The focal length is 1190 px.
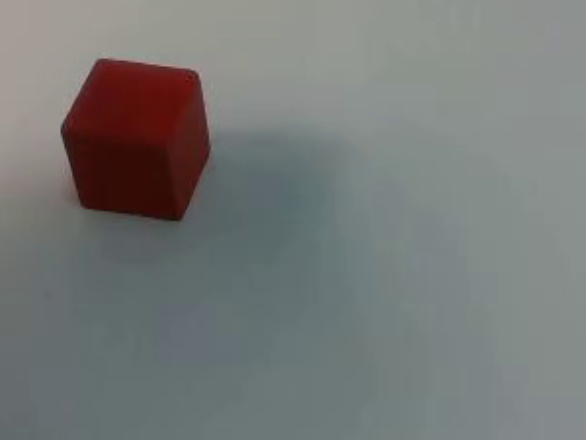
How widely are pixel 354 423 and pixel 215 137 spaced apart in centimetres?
17.6

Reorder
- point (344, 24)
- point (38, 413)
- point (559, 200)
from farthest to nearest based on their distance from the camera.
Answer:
point (344, 24) → point (559, 200) → point (38, 413)

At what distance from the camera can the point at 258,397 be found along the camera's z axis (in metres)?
0.47

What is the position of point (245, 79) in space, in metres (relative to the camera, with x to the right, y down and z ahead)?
(-0.024, -0.071, 0.601)

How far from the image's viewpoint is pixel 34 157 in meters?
0.57

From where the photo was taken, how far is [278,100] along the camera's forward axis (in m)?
0.59

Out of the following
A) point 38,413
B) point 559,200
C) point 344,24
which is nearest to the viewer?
point 38,413

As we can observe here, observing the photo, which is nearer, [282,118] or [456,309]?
[456,309]

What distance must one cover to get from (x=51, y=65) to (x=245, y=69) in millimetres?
100

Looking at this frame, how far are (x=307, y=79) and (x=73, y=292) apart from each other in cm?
16.8

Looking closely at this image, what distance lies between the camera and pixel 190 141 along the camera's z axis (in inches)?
20.79

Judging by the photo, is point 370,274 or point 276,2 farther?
point 276,2

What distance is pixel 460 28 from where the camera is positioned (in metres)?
0.62

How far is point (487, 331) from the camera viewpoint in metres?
0.48

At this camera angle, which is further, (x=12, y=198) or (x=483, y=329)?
(x=12, y=198)

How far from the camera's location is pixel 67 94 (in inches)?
23.62

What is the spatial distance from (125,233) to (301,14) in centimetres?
17.2

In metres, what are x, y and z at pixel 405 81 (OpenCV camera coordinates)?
(0.055, -0.069, 0.593)

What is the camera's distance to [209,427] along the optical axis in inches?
18.07

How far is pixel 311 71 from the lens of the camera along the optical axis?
603 mm

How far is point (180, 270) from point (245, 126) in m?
0.10

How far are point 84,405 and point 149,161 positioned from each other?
108 mm

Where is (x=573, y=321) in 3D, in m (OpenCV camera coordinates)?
(0.114, 0.041, 0.485)
